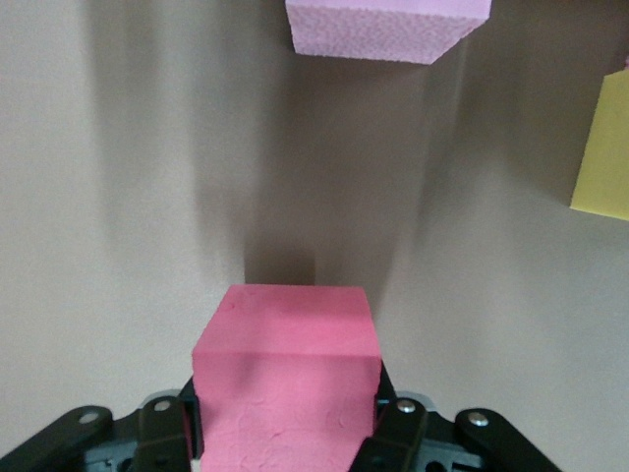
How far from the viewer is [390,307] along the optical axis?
19.2 centimetres

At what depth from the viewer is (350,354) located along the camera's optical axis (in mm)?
116

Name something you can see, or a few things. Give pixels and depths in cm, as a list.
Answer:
- red block [286, 365]: 11.6 cm
- pink block [383, 24]: 12.0 cm

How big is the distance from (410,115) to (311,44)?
53 millimetres

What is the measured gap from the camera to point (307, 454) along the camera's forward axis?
0.406ft

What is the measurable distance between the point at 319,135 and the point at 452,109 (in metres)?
0.061

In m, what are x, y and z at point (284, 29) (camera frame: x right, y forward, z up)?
(-0.014, 0.163, 0.091)

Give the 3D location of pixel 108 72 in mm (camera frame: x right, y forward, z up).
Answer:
(-93, 167, 74)

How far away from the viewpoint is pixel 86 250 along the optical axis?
186 mm

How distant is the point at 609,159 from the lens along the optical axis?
0.159 m

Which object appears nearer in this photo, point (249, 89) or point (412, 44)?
point (412, 44)

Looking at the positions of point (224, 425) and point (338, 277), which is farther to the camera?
point (338, 277)

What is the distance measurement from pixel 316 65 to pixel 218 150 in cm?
5.8

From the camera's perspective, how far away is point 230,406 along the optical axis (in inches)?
4.67

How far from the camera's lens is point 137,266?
188 mm

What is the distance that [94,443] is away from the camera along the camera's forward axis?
10.1 centimetres

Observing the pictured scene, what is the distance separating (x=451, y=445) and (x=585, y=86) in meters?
0.163

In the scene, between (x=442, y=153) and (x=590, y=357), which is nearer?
(x=442, y=153)
